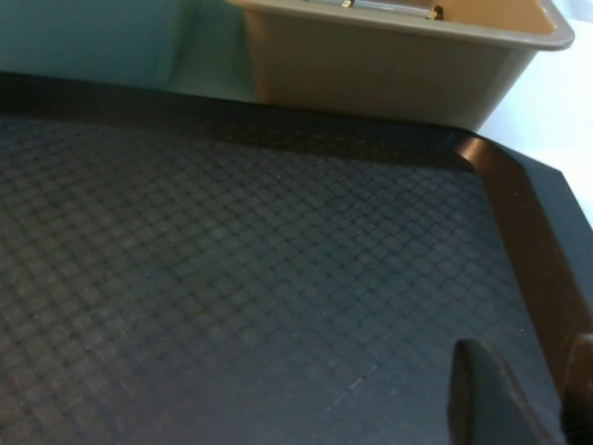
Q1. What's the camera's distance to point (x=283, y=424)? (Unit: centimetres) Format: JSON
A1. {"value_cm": 22.3}

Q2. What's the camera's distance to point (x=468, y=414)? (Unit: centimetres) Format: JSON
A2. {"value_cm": 8.5}

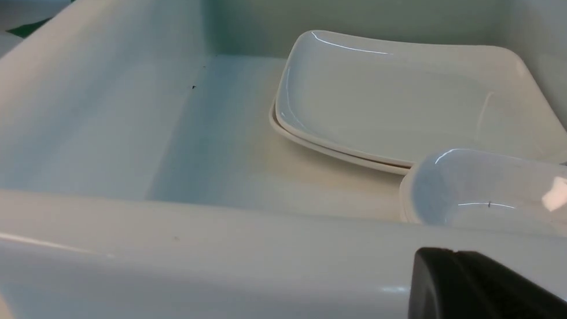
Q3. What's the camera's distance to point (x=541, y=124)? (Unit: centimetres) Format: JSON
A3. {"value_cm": 45.2}

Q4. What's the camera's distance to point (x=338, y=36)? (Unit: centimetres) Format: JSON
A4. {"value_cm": 57.1}

